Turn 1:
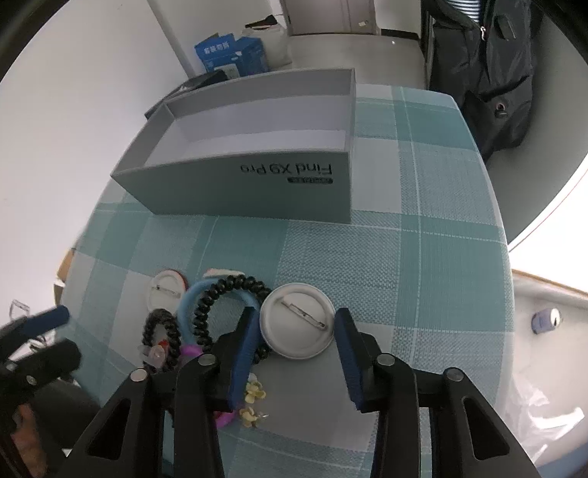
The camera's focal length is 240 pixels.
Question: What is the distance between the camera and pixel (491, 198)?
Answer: It's roughly 5.1in from the lens.

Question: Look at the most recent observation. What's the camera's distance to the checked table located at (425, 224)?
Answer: I'd say 5.4in.

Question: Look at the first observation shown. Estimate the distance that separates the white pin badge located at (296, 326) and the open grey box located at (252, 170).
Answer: approx 3.3in

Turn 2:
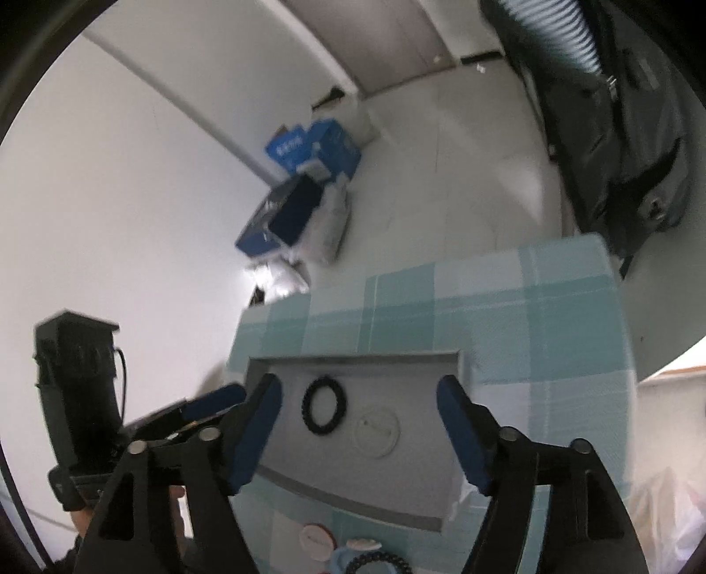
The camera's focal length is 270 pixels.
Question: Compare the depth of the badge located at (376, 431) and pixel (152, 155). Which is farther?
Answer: Probably pixel (152, 155).

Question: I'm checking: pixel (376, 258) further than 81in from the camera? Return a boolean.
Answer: False

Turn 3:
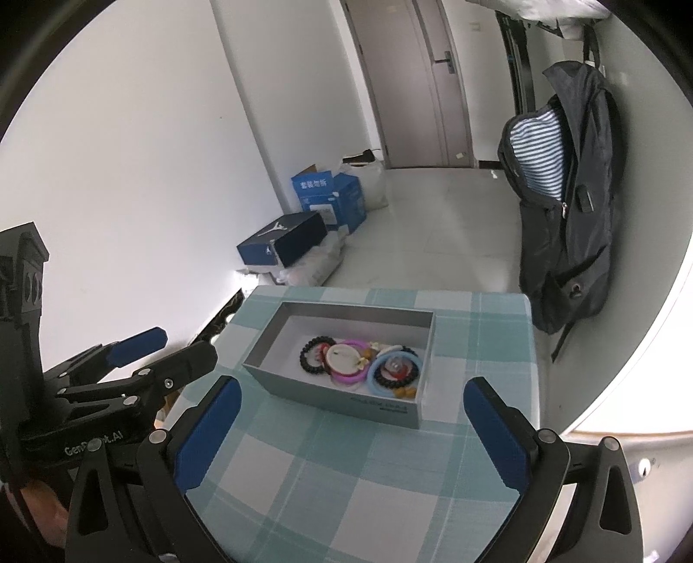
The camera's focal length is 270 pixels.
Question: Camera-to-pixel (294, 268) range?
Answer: Close to 42.5in.

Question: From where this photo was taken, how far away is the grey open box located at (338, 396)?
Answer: I'd estimate 8.8in.

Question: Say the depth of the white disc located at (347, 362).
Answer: Somewhere near 11.3in.

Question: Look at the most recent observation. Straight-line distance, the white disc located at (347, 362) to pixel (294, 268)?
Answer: I'd say 33.5in.

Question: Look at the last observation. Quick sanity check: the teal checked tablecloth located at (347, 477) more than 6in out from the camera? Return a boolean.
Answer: True

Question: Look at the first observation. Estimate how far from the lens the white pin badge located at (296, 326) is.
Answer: About 4.6in from the camera.

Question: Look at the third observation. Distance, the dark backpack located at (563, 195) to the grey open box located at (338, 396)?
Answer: Straight line: 16.1in.

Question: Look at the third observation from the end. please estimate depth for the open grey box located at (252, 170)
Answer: The open grey box located at (252, 170) sits about 4.7in away.

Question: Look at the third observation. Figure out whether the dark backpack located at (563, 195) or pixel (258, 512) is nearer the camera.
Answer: Pixel (258, 512).

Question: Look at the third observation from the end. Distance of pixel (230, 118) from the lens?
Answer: That's 7.8in.

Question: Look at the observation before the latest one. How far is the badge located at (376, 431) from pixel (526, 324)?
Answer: approx 5.4in

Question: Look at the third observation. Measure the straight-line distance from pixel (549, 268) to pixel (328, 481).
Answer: That's roughly 17.2in.

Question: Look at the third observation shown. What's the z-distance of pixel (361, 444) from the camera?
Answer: Depth: 9.0in.

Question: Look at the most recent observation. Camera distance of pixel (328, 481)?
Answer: Estimated at 8.1in.

